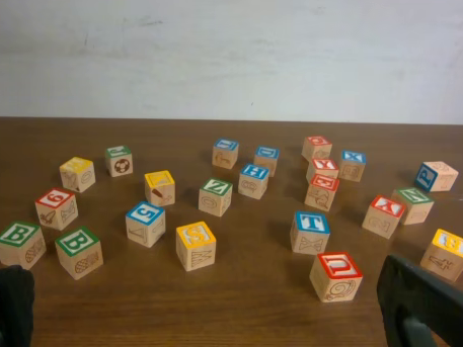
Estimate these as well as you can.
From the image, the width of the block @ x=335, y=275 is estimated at 43 mm.
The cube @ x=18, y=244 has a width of 45 mm.
